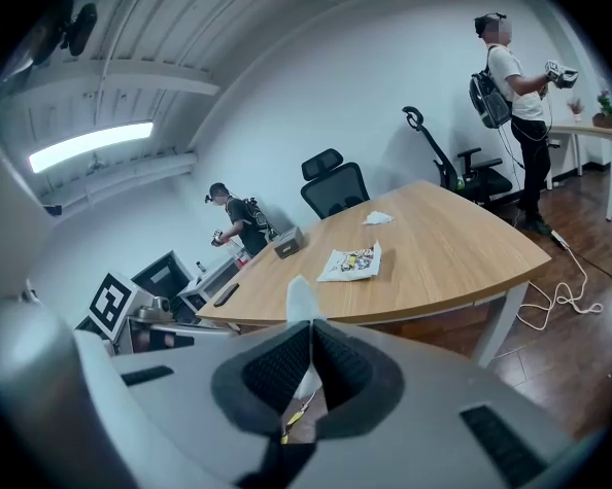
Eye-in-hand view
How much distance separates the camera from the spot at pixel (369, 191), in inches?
60.1 in
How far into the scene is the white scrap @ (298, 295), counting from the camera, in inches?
4.3 in
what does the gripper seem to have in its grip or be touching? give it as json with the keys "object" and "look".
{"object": "unclear, maybe tissue or cloth", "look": "white and soft-looking, poking out past the dark pads"}
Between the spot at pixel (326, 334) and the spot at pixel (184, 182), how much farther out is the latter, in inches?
87.1 in
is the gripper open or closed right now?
it looks closed, with the two dark pads together at the front.
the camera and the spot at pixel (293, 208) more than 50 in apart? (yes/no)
Yes
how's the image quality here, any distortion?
the room is well lit, but the wide fisheye lens bends everything and darkens the corners.
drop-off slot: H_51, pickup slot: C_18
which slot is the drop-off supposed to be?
the drop-off slot is H_51.
